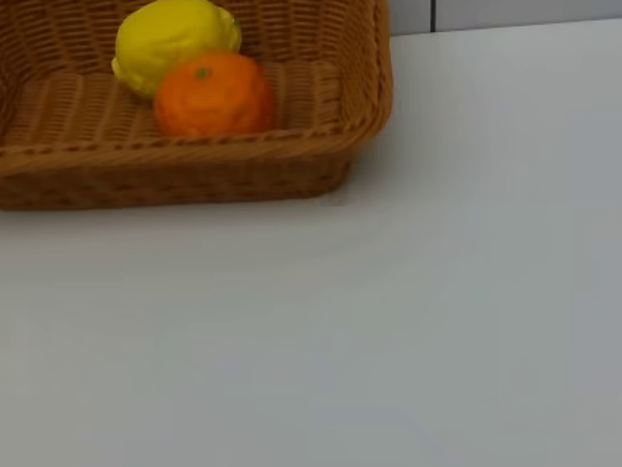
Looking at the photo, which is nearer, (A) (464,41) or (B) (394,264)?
(B) (394,264)

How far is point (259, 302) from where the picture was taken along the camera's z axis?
0.506 meters

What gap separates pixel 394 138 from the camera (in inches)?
23.68

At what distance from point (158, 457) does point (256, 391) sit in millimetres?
60

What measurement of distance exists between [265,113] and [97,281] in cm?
14.5

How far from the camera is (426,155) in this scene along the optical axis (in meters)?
0.584

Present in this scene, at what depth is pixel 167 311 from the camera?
1.671ft

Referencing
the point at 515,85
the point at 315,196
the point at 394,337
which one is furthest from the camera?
the point at 515,85

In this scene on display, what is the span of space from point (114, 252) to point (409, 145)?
0.673 ft

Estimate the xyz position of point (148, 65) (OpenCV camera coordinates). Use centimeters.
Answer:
(-10.5, -10.9, 57.9)

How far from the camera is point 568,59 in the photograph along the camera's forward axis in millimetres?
643

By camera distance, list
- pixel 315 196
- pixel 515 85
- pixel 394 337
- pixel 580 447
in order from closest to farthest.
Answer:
1. pixel 580 447
2. pixel 394 337
3. pixel 315 196
4. pixel 515 85

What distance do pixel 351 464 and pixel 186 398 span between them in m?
0.097

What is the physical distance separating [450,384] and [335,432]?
0.213 ft

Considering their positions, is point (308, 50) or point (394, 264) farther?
point (308, 50)

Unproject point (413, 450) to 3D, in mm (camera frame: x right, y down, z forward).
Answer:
(50, 106, 426)

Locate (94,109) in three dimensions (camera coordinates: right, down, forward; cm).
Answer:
(-15.4, -8.8, 63.4)

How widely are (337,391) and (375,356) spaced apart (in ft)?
0.098

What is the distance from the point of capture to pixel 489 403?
44.0 centimetres

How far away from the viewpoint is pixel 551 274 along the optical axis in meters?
0.499

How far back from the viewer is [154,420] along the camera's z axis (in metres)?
0.455

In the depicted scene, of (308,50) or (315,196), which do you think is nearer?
(315,196)

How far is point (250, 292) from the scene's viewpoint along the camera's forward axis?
0.513 meters
